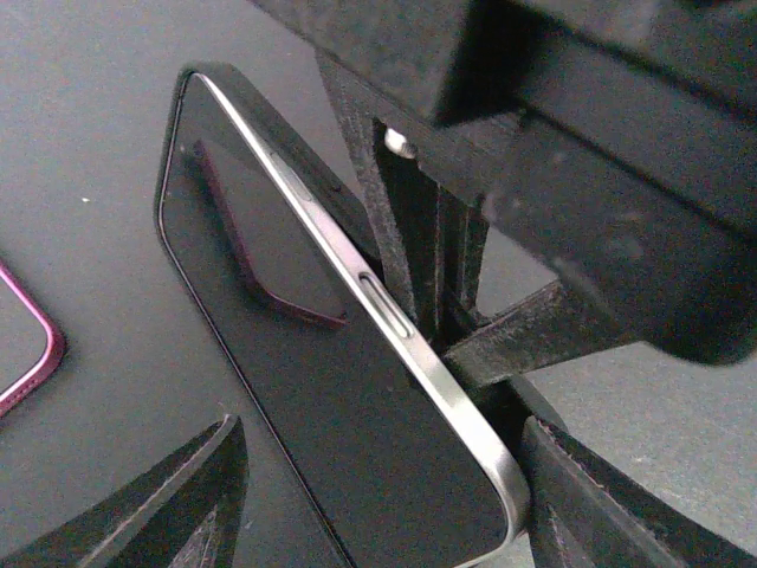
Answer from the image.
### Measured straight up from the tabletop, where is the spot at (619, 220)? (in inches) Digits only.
5.0

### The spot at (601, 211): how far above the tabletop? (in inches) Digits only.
5.0

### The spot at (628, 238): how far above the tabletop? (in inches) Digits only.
5.0

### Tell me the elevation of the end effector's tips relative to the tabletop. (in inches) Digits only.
2.1

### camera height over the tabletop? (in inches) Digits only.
6.0

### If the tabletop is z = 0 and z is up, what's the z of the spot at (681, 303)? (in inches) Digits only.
5.0

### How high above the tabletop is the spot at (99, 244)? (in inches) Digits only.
0.0

